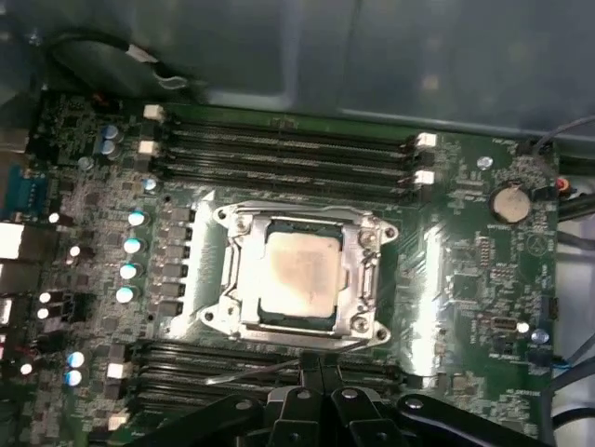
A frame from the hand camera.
How far off is pixel column 445, row 408 from whoever took this picture?
Answer: 4.1 in.
Looking at this photo, what's the depth of pixel column 489, row 123?
Answer: 8.0 in.
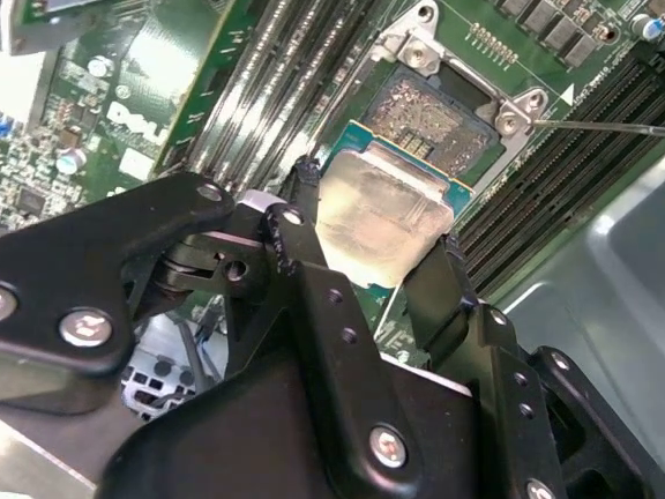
How far off is pixel column 574, row 162 from whoever took this picture?
Answer: 7.5 in.
Looking at this photo, what's the depth of pixel column 560, row 298?
Answer: 8.2 in.
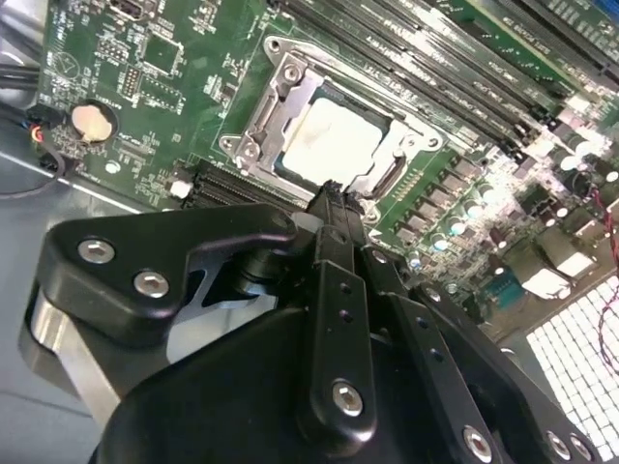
How far off is pixel column 349, row 118 from whoever took this picture?
Answer: 7.4 in.
Looking at this photo, what's the depth of pixel column 392, row 378?
Answer: 3.2 in.
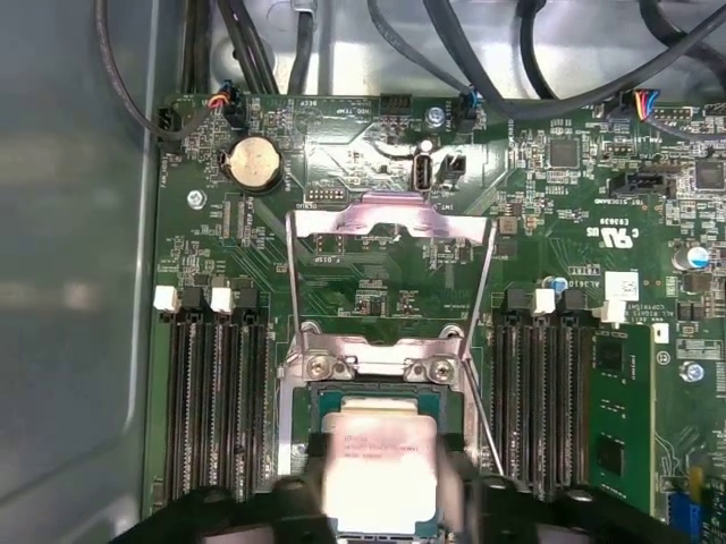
How far off is pixel column 161, row 172 from whoever took this picture?
Answer: 7.1 in.
Looking at this photo, what's the depth of pixel column 20, row 425?
Answer: 4.5 in.
